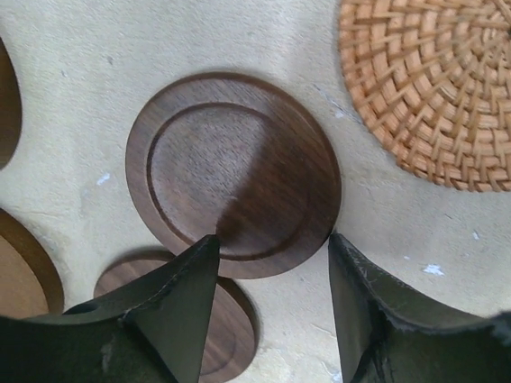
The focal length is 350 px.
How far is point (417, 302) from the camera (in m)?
0.078
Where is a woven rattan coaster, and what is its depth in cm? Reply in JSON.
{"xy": [460, 66], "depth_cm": 11.2}
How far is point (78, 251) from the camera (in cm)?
17.9
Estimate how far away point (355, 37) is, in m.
0.112
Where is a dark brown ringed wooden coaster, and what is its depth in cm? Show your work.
Pixel: (229, 159)
Opposite edges: (133, 127), (335, 222)
Size in the image = √((335 − 133)² + (222 − 127)²) = 223 px
Real size ≈ 8.8 cm
Depth = focal length × real size / size in the image = 350 × 8.8 / 223 = 13.8 cm
